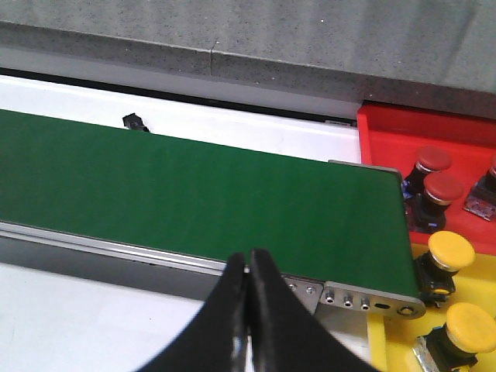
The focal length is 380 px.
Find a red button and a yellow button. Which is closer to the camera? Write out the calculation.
Red button: pixel (431, 156), depth ≈ 42.1 cm
Yellow button: pixel (470, 327), depth ≈ 28.0 cm
Comparison: 28.0 < 42.1
Closer to the camera: yellow button
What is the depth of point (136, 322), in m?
0.348
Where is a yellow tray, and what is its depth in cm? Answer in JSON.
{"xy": [391, 336], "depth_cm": 35.0}
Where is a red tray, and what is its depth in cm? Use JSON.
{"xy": [393, 131], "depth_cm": 57.0}
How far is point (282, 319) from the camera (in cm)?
7.6
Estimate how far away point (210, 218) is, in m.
0.348
